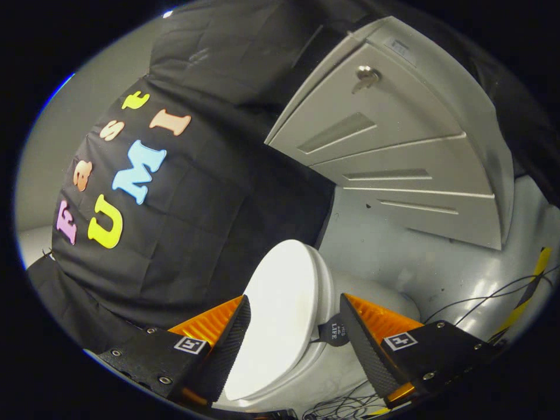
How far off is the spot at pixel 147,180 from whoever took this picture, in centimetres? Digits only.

92

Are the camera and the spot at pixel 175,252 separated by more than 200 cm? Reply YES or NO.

NO.

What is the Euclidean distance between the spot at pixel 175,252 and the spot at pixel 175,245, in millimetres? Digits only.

42

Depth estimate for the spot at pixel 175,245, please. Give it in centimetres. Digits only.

95

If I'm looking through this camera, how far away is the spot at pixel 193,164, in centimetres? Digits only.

102

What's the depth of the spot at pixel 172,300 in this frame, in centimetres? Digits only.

90

